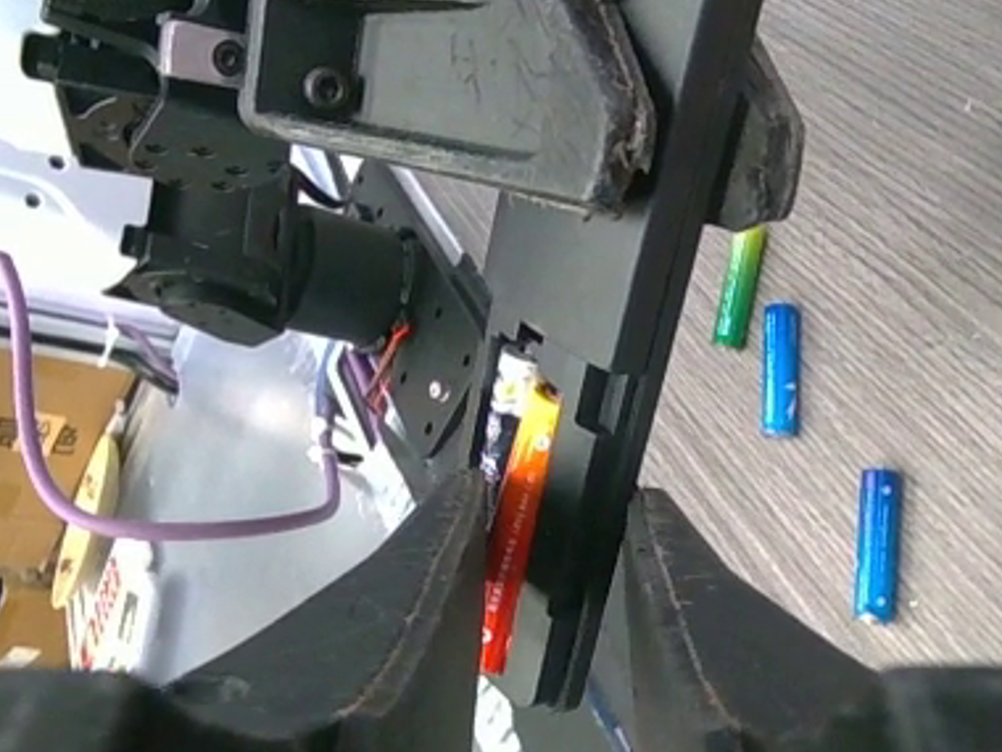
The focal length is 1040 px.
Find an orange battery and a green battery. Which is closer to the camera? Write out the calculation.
Orange battery: at (526, 478), depth ≈ 14.1 cm
Green battery: at (742, 267), depth ≈ 34.6 cm
Depths: 14.1 < 34.6
Closer: orange battery
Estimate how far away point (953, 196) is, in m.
0.296
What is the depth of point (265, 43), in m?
0.161
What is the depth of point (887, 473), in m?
0.289
